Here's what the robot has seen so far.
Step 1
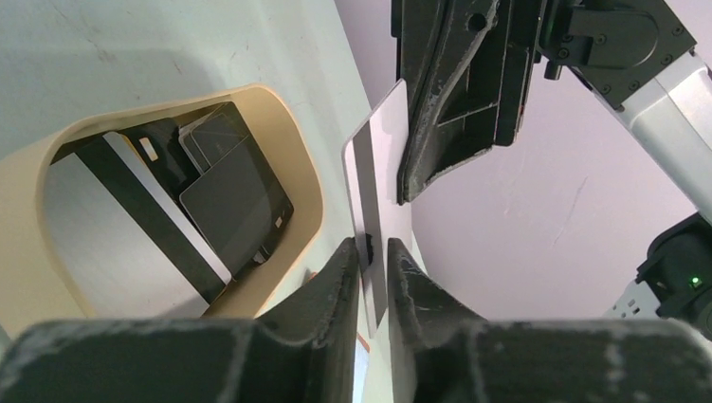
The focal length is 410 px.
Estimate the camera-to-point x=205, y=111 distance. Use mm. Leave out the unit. 232
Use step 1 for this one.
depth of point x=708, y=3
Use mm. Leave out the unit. 550
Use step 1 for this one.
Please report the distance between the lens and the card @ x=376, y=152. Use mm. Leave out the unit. 139
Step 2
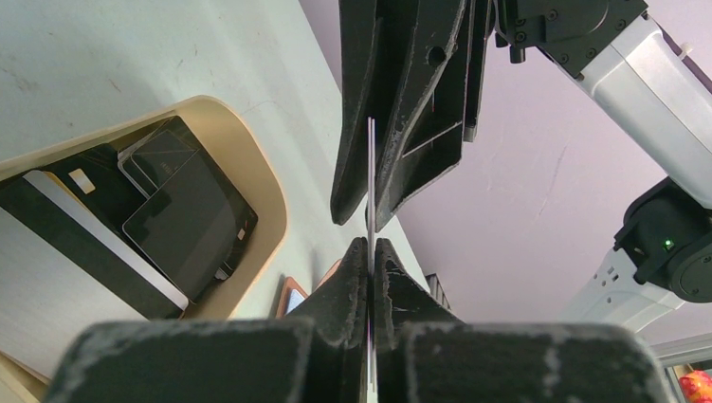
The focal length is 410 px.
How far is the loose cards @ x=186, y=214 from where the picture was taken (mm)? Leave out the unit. 226
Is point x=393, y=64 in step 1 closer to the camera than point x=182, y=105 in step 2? No.
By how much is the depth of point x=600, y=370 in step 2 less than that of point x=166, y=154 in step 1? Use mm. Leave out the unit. 171
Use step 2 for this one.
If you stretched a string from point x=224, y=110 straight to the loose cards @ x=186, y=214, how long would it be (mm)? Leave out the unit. 73
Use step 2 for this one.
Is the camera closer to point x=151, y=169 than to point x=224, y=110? Yes.
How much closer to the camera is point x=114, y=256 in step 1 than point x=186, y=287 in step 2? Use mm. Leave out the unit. 46
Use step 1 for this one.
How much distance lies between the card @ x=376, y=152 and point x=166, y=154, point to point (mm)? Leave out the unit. 117
